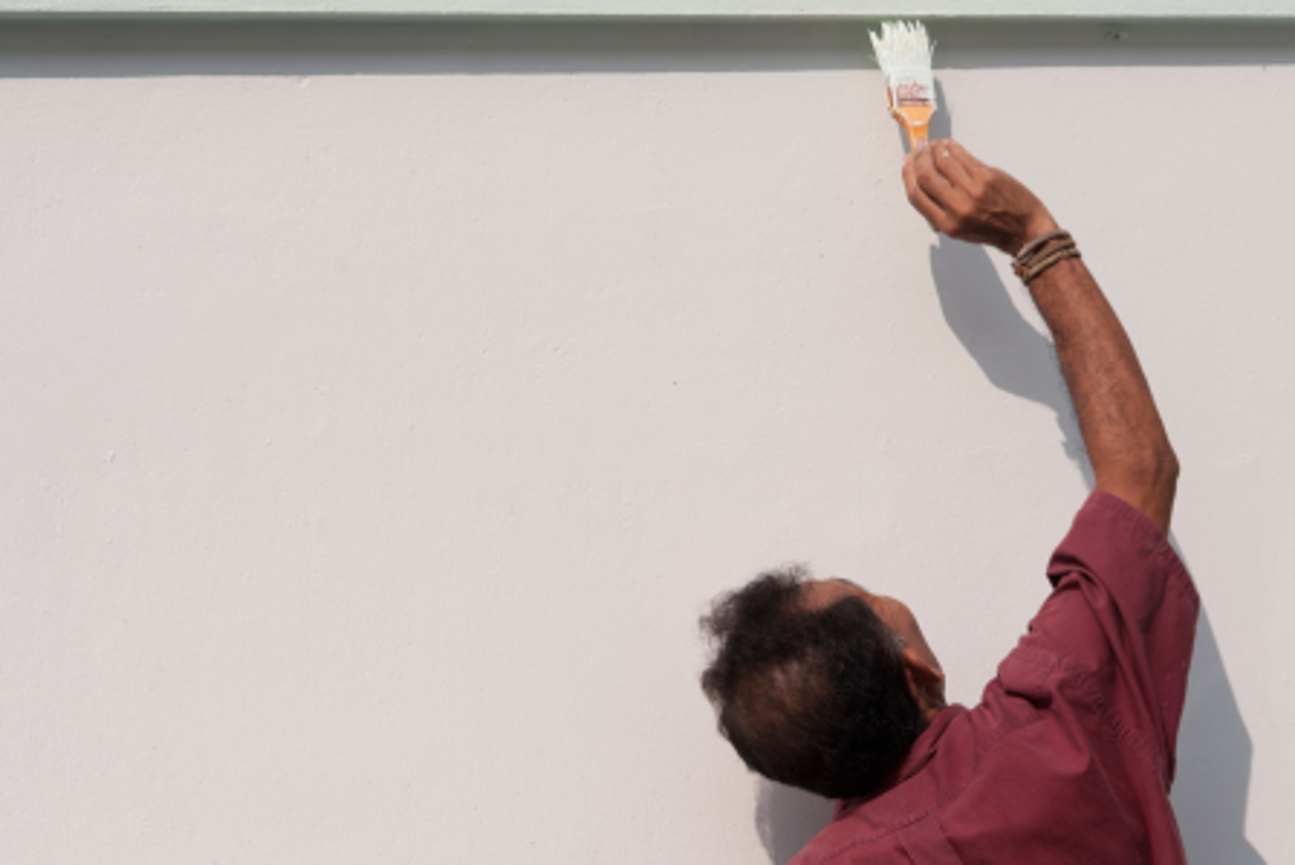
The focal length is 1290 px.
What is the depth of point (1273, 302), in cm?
122.8
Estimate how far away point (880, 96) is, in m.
1.22
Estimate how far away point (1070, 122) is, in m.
1.23
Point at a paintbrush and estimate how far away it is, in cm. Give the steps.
Position in the image: (909, 76)
Opposite edges: (897, 21), (920, 146)
Size in pixels = √((920 − 897)² + (146 − 21)²) = 127 px
Real size ≈ 11.5 cm
Distance = focal length × real size ÷ size in pixels = 1290 × 11.5 ÷ 127 = 116.8 cm
